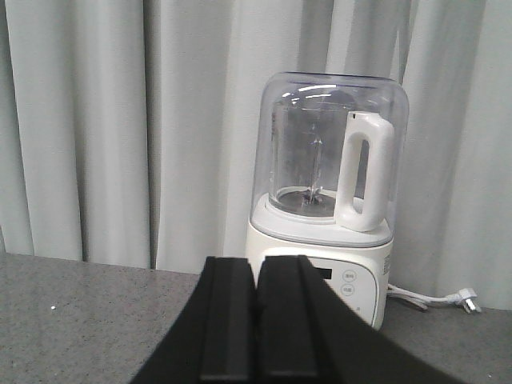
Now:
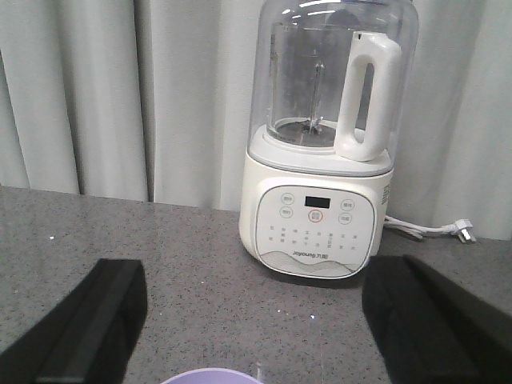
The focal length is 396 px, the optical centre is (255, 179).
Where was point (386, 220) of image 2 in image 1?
[389, 289]
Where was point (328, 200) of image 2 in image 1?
[330, 271]
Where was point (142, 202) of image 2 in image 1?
[144, 270]
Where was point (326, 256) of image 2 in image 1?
hidden
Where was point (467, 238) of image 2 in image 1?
[472, 308]
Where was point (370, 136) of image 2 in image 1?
[369, 207]
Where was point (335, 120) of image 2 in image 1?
[335, 190]
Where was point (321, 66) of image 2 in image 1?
[319, 142]
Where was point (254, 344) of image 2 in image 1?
out of view
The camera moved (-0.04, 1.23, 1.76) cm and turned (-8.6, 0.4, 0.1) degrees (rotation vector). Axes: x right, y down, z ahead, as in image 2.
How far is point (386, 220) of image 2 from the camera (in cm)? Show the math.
Same point in image 1: (389, 289)
Lens distortion: small
Corrected for the turn = (389, 289) rotated by (8.6, -0.4, -0.1) degrees = (382, 227)
Parallax in y = 227 - 220 = 7 px, too small to triangulate
Depth by eye: about 68.2 cm
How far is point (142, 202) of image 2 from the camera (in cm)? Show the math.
Same point in image 1: (144, 270)
Lens distortion: small
Corrected for the turn = (144, 270) rotated by (8.6, -0.4, -0.1) degrees = (144, 209)
Parallax in y = 209 - 202 = 7 px, too small to triangulate
Depth by eye: about 73.1 cm
